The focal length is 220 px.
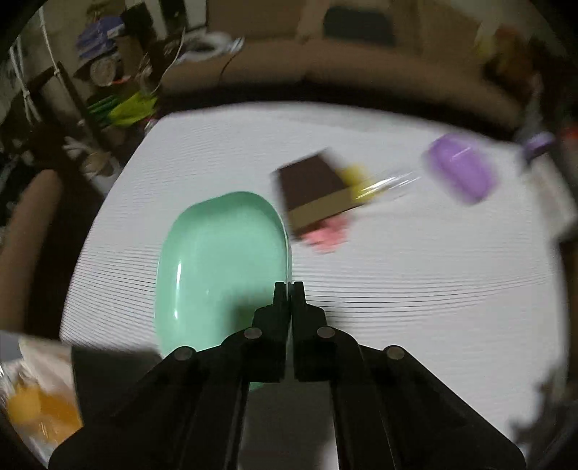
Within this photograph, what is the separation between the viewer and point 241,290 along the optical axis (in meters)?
0.18

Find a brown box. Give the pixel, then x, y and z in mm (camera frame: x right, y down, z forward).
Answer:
(318, 191), at (28, -36, 191)

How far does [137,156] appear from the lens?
331mm

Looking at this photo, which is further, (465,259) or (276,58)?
(276,58)

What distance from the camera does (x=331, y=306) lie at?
0.19 metres

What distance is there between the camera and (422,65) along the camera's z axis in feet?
2.17

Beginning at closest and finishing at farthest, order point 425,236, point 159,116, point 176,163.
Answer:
point 425,236 → point 176,163 → point 159,116

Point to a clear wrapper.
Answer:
(393,180)

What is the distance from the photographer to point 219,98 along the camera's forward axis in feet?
2.48

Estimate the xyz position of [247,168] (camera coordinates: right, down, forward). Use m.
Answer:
(-0.052, -0.086, 0.285)

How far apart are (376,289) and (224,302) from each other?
0.468 ft

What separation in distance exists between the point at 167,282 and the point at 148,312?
0.154 ft

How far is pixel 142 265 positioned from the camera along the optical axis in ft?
0.72

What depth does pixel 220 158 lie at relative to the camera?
0.30 m

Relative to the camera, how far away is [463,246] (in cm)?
21.2

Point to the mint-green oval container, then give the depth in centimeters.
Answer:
[220,260], 19.8 centimeters

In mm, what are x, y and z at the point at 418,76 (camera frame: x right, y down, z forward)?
(531, -628, 612)

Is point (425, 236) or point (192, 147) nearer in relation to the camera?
point (425, 236)

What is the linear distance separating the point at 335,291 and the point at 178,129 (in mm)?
377

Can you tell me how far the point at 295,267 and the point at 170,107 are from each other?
0.99m
